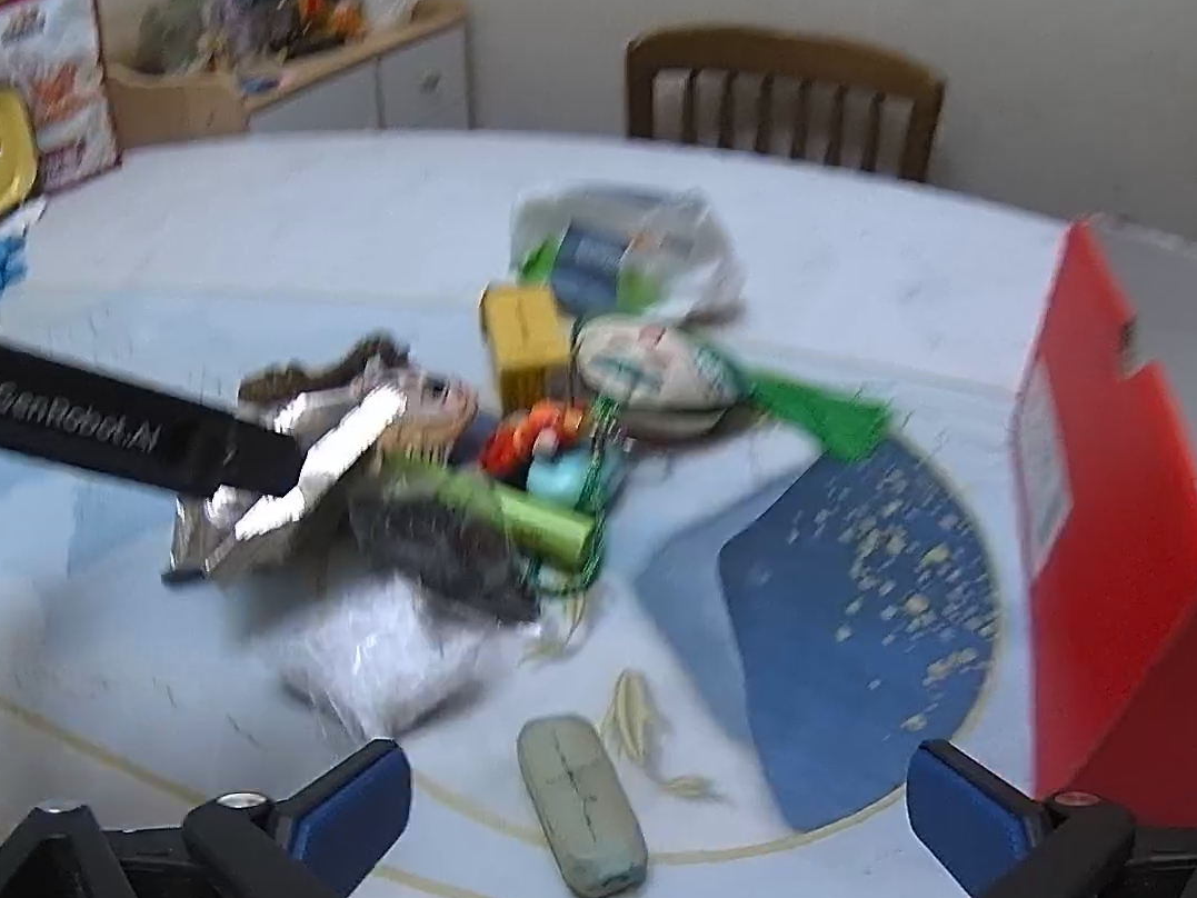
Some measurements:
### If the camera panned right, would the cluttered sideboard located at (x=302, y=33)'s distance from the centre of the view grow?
yes

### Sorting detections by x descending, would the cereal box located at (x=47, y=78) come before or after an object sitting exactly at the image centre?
after

